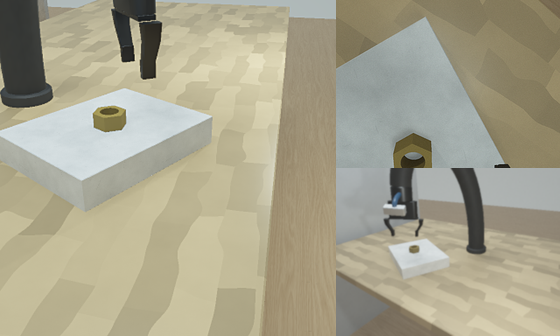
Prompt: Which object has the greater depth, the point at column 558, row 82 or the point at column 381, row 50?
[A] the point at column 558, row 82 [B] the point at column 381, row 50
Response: A

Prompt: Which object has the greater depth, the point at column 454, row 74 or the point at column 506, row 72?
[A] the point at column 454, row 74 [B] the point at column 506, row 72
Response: B

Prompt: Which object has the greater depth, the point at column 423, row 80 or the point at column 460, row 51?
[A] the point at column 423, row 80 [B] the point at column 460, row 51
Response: B

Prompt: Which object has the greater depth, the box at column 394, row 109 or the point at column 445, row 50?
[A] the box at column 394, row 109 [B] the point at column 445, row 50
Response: B

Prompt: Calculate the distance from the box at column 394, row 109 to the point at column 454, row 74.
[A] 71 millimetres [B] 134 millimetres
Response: A

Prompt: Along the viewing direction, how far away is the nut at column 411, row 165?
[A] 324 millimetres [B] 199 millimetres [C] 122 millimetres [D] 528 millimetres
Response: B

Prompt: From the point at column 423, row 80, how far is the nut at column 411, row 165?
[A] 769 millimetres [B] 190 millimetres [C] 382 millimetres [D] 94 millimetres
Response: D

